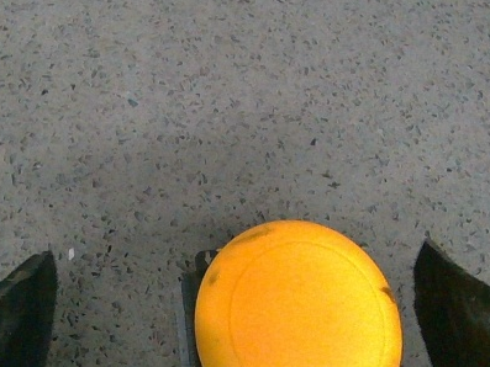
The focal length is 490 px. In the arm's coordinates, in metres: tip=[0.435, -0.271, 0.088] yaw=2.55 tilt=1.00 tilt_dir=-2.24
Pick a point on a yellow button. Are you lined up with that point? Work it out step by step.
Yellow button: pixel (298, 322)
Where the gripper would land if lowered vertically: (224, 263)
Error right in the image ≈ 0.010 m
Error up in the image ≈ -0.013 m
Image right, in the arm's axes = (cos(yaw), sin(yaw)) = (cos(2.55), sin(2.55)) = (-0.830, 0.558)
Image up, in the arm's axes = (-sin(yaw), cos(yaw)) = (-0.558, -0.830)
Move = error right · image right + error up · image up = 0.010 · (-0.830, 0.558) + (-0.013) · (-0.558, -0.830) = (-0.001, 0.016) m
Target = tip + move = (0.435, -0.271) + (-0.001, 0.016) = (0.434, -0.255) m
Length of the move = √((-0.001)² + 0.016²) = 0.016 m
Lined up (within 0.02 m)? 0.016 < 0.02, so yes
